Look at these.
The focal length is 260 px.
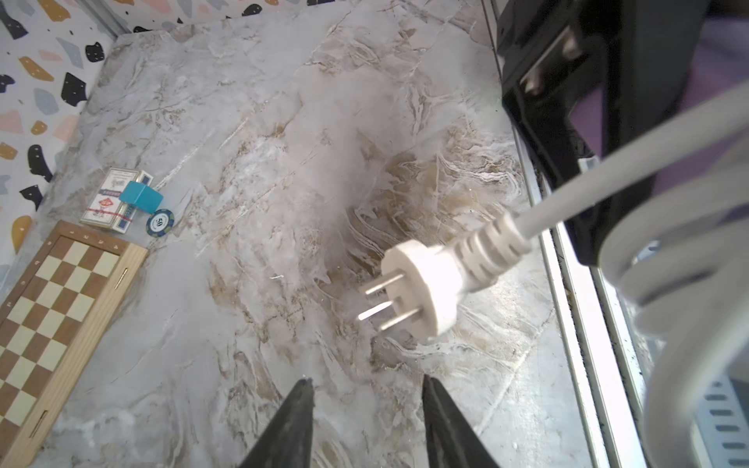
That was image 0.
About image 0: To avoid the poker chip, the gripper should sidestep right.
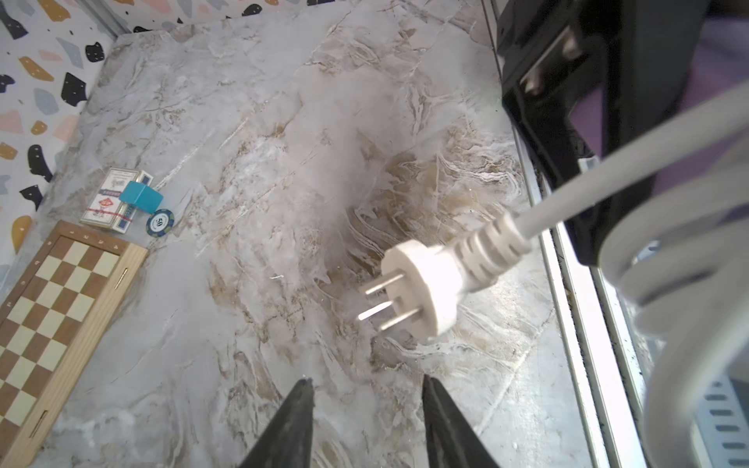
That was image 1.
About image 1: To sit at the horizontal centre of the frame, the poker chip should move right.
